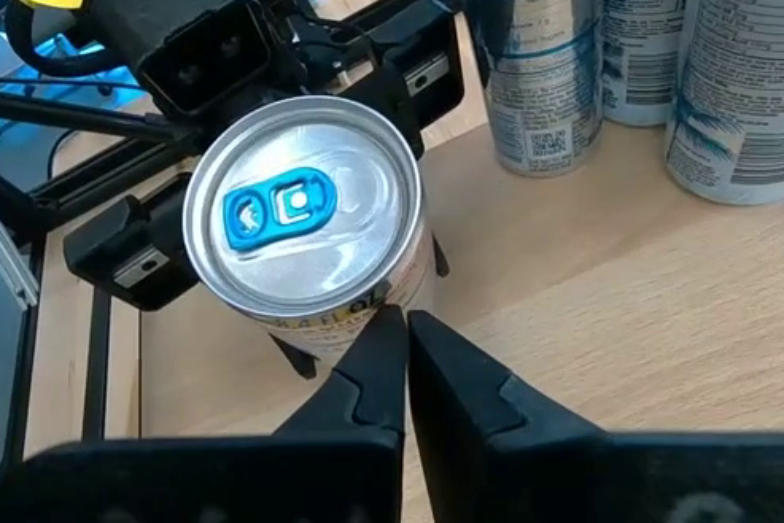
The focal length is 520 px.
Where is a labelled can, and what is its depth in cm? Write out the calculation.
Position in the image: (309, 237)
Opposite edges: (205, 283), (417, 170)
Apparent size = √((417 - 205)² + (283 - 170)²) = 240 px
Physical size ≈ 5.8 cm
Distance from the camera = focal length × physical size / apparent size = 520 × 5.8 / 240 = 12.6 cm
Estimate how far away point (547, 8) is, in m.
0.181
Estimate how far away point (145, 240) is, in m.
0.199
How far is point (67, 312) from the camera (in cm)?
54.3
